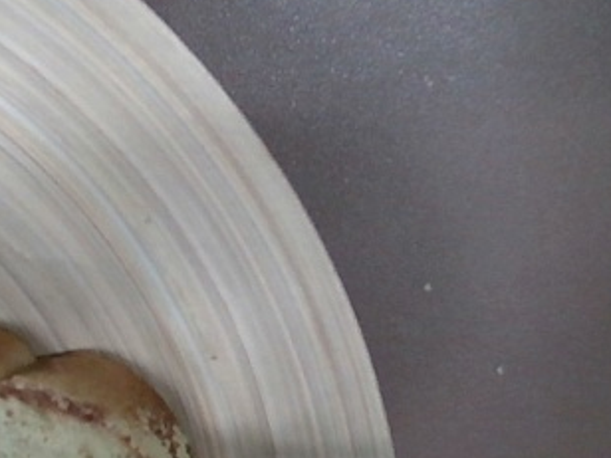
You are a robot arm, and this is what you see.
- the spot at pixel <610, 435> to the spot at pixel <235, 159> dist (meters): 0.123
- the spot at pixel <235, 159> or the spot at pixel <610, 435> in front: spot at pixel <235, 159>
- the spot at pixel <564, 161> distance to camera (meters): 0.183
- sensor-to-spot at pixel <217, 298> distance (meters): 0.146
- additional distance the spot at pixel <332, 256> beyond the spot at pixel <278, 264> (meters): 0.036
- the spot at pixel <211, 361> range from camera (meters): 0.150
- 3D distance between the spot at pixel <217, 298> and the spot at pixel <332, 256> (meters): 0.041
